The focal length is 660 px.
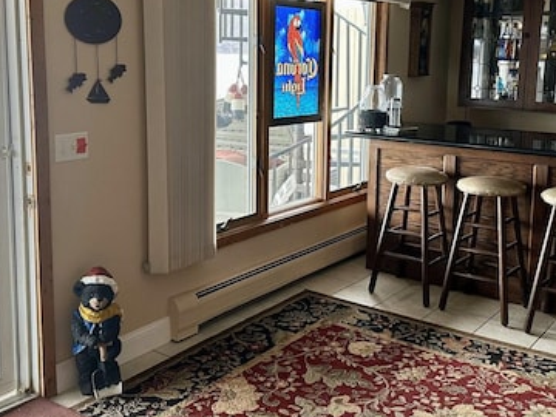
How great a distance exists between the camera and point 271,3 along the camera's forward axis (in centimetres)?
378

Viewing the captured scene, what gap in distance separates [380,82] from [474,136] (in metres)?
0.86

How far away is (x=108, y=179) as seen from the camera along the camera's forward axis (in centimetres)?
303

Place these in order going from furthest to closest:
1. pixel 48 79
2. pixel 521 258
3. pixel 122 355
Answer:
1. pixel 521 258
2. pixel 122 355
3. pixel 48 79

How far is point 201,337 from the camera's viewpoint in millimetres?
3561

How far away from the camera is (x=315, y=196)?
4.61m

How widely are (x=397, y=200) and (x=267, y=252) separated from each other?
1.01m

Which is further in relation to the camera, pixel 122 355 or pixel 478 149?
pixel 478 149

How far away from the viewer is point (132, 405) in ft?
9.52

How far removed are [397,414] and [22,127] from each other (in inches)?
76.7

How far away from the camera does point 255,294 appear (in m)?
3.96

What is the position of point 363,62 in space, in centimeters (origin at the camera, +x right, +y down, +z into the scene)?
(64, -110, 485)

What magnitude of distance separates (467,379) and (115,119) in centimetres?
202

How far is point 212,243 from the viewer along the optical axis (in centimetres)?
347

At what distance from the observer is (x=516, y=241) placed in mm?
3903

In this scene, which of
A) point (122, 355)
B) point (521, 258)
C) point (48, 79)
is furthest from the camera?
point (521, 258)

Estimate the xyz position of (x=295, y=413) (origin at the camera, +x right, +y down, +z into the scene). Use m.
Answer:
(0.08, 0.85, 2.84)

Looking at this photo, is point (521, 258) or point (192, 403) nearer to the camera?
point (192, 403)

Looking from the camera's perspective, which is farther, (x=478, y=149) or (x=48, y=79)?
(x=478, y=149)

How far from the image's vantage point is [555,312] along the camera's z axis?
3.93 metres

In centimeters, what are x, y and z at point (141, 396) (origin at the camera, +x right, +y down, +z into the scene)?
(-59, 81, 298)

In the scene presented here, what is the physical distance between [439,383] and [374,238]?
1.53 m

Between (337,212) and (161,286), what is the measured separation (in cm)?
168
